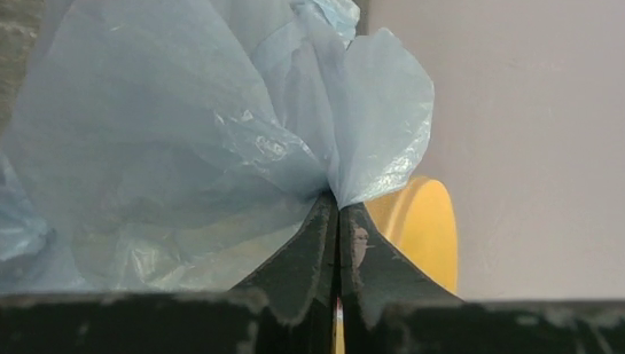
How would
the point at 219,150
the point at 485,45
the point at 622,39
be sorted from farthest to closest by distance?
the point at 485,45 > the point at 622,39 > the point at 219,150

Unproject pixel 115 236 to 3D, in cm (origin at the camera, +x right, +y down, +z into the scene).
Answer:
(-6.0, 1.8, 15.8)

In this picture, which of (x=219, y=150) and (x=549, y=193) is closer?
(x=219, y=150)

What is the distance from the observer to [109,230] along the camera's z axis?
6.21 inches

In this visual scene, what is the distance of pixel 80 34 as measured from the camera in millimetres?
150

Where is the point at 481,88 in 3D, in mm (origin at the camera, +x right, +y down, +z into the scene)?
(305, -160, 869)

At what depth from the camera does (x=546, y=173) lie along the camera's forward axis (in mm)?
794

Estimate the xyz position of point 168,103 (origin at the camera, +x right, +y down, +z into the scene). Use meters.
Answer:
(-0.042, -0.022, 0.147)

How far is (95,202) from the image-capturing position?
0.158 meters

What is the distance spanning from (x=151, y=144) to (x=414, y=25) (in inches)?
34.91

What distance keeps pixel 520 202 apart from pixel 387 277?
79.7cm

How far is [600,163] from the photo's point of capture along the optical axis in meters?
0.757

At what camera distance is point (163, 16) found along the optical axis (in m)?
0.144

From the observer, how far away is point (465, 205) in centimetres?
85.0

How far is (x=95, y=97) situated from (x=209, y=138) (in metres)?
0.040

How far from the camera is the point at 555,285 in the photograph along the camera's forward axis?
30.03 inches

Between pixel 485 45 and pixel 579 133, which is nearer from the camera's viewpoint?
pixel 579 133

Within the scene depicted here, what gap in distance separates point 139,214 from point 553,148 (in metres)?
0.784

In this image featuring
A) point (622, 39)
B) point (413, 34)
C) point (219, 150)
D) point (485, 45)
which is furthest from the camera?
point (413, 34)

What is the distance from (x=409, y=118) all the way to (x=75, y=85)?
103 mm

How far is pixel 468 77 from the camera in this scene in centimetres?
88.4

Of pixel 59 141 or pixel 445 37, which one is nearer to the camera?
pixel 59 141

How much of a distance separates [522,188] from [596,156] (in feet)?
0.412
